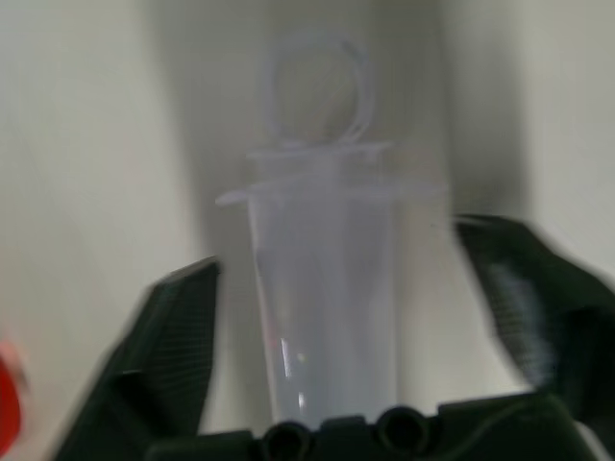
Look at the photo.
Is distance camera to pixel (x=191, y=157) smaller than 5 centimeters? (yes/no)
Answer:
No.
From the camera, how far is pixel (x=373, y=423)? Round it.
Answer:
Approx. 6 centimeters.
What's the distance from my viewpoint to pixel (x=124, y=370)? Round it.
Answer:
Approx. 6 centimeters.
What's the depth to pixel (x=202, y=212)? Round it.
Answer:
Approx. 12 centimeters.
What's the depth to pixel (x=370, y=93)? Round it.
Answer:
Approx. 10 centimeters.
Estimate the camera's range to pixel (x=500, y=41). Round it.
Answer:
Approx. 9 centimeters.
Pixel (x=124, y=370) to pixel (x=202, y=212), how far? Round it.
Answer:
Approx. 7 centimeters.
